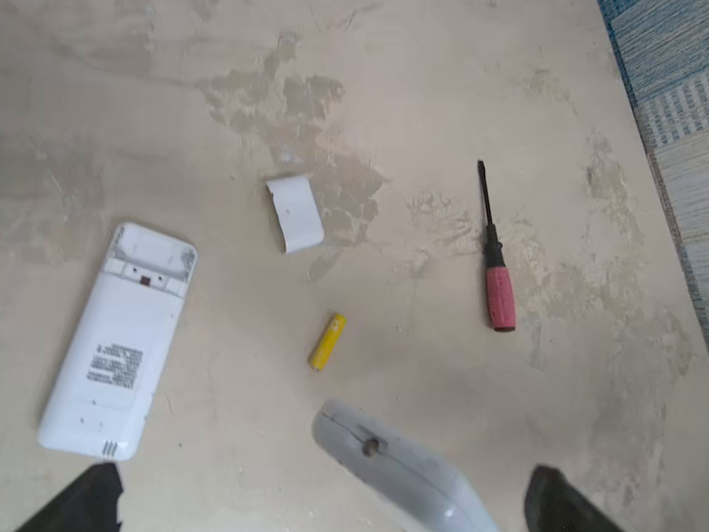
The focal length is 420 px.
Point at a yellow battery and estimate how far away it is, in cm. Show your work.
Pixel: (321, 353)
Endpoints: (313, 369), (341, 315)
Size in pixels = √((341 − 313)² + (369 − 315)²) = 61 px
Real size ≈ 4.3 cm
Distance from the camera = focal length × real size ÷ size in pixels = 420 × 4.3 ÷ 61 = 29.6 cm
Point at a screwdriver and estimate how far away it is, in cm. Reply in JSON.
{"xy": [501, 301], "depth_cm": 38.6}
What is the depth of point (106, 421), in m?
0.241
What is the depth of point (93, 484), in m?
0.085
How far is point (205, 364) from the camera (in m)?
0.286
